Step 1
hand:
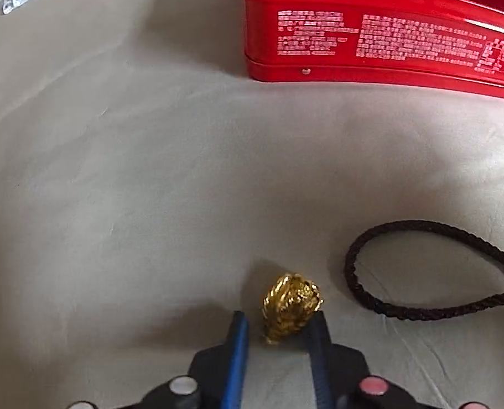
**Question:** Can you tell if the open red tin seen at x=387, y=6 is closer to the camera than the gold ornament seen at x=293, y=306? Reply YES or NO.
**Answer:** NO

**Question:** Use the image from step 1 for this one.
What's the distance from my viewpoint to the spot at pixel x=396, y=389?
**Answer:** 6.8cm

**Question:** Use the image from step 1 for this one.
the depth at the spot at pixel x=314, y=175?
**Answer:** 15.4cm

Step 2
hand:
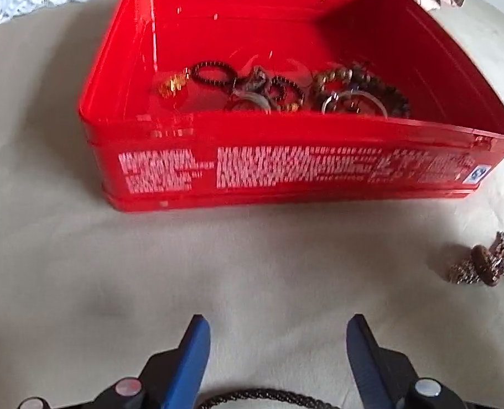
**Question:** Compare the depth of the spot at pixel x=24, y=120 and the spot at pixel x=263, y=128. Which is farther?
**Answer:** the spot at pixel x=24, y=120

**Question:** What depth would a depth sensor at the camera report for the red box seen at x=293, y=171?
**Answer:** 16.6cm

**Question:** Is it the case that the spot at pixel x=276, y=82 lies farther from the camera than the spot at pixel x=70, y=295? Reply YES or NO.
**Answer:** YES

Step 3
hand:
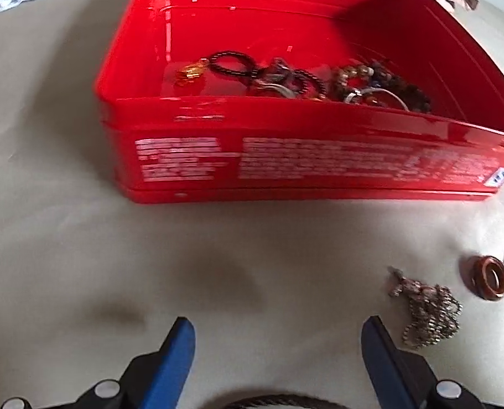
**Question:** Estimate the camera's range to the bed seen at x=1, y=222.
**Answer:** 15.1cm

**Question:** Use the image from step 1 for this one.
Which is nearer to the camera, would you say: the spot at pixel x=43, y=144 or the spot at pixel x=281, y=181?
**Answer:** the spot at pixel x=281, y=181

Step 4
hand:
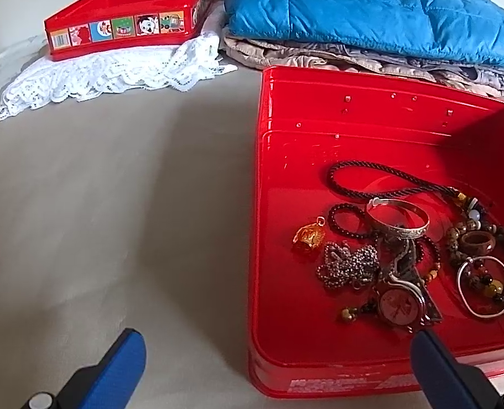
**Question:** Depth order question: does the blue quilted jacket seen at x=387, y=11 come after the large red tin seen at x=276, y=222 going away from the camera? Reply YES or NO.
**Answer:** YES

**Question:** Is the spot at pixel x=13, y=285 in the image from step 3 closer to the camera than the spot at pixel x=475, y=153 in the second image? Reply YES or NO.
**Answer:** YES

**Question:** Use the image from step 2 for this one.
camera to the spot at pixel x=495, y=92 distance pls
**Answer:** 18.2cm

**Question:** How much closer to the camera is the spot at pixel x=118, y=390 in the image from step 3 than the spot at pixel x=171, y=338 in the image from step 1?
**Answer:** 4.8cm

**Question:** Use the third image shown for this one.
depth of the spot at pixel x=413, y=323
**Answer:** 15.0cm

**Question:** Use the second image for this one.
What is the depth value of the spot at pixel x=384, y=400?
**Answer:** 7.1cm

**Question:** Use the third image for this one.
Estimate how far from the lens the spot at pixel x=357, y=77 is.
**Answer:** 24.6cm

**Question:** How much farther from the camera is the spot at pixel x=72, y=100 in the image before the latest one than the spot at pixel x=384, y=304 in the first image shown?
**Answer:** 8.3cm

